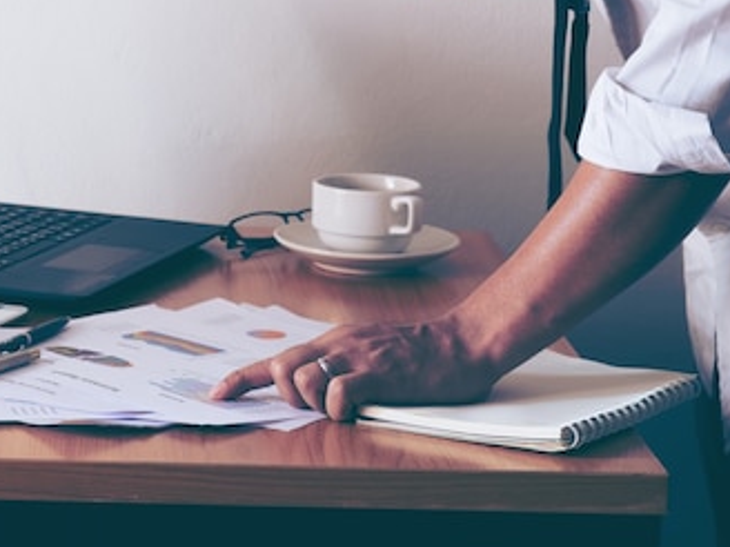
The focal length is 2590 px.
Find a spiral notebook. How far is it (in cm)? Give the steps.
Location: (546, 405)
Endpoints: (359, 423), (697, 388)
Apparent span = √((697 - 359)² + (423 - 388)²) = 340 px
True span ≈ 22.0 cm
Distance from the camera = focal length · true span / apparent span = 2590 · 22.0 / 340 = 167.6 cm
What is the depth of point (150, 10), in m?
2.357
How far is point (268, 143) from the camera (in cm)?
237.4
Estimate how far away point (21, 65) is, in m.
2.370
